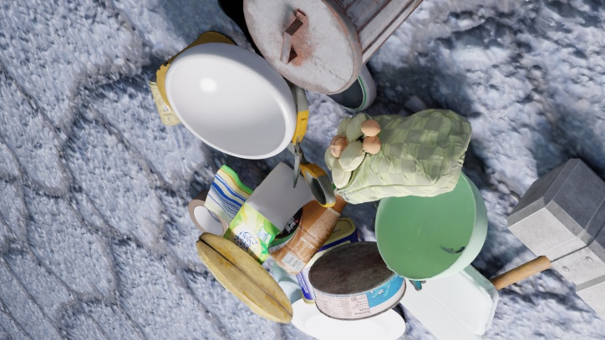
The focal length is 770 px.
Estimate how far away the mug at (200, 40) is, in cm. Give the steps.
Edge pixels: (161, 97), (227, 35)
Real size ≈ 12.8 cm
Size in pixels = sqrt((227 - 161)^2 + (97 - 35)^2) = 91 px
Distance from the camera = focal length * real size / size in pixels = 770 * 12.8 / 91 = 108.3 cm
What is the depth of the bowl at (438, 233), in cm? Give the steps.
Edge pixels: (377, 247), (487, 211)
Real size ≈ 14.3 cm
Size in pixels = sqrt((487 - 377)^2 + (247 - 211)^2) = 116 px
Distance from the camera = focal length * real size / size in pixels = 770 * 14.3 / 116 = 94.9 cm
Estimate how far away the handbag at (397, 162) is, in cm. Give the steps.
Edge pixels: (324, 155), (468, 146)
Real size ≈ 17.3 cm
Size in pixels = sqrt((468 - 324)^2 + (155 - 146)^2) = 144 px
Distance from the camera = focal length * real size / size in pixels = 770 * 17.3 / 144 = 92.5 cm
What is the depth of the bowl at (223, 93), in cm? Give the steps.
Edge pixels: (167, 101), (293, 101)
Real size ≈ 16.0 cm
Size in pixels = 293 - 167 = 126 px
Distance from the camera = focal length * real size / size in pixels = 770 * 16.0 / 126 = 97.8 cm
